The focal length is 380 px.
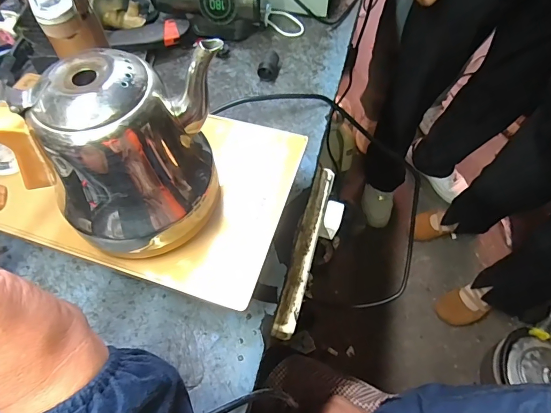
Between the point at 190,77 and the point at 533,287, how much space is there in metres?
1.292

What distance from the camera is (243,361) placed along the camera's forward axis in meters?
0.343

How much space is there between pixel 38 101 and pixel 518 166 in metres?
0.871

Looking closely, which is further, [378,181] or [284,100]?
[378,181]

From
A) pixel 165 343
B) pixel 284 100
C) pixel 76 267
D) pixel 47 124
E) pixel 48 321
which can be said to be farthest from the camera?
pixel 284 100

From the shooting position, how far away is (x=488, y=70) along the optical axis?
0.934 metres

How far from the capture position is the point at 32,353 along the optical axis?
181 mm

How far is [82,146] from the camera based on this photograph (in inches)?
10.12

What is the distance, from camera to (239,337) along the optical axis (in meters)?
0.353

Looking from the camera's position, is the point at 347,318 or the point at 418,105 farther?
the point at 347,318

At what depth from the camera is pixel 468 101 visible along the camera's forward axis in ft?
3.465

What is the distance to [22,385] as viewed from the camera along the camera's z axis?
0.180 metres

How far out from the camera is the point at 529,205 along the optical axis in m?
0.830

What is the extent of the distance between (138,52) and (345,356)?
972 mm

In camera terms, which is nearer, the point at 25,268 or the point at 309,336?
the point at 25,268

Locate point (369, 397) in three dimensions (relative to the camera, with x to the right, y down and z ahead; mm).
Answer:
(145, 296, 591)

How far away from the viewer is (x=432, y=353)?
111.6 cm

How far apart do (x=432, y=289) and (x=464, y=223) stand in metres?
0.271

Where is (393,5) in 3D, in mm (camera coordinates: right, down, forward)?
(329, -563, 1069)

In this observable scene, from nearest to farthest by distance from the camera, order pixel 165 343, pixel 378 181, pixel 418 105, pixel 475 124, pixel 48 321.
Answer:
pixel 48 321 → pixel 165 343 → pixel 418 105 → pixel 475 124 → pixel 378 181

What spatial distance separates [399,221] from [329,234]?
91.6 cm

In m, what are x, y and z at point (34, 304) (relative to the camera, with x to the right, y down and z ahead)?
(-0.122, 0.050, 0.186)

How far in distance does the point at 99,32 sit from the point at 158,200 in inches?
6.53
